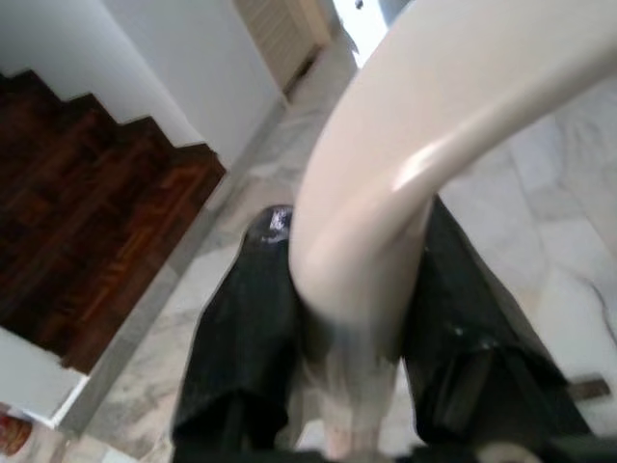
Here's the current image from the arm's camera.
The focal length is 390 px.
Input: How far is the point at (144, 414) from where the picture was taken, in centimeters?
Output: 104.9 cm, roughly.
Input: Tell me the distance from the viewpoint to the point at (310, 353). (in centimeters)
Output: It's 7.1 cm away.
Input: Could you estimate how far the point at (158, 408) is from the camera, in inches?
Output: Close to 40.9 in.
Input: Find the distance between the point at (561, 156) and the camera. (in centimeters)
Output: Depth: 100.5 cm.
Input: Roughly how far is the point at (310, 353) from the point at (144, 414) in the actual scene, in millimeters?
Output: About 1178 mm apart.
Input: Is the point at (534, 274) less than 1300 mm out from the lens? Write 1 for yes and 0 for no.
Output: 1
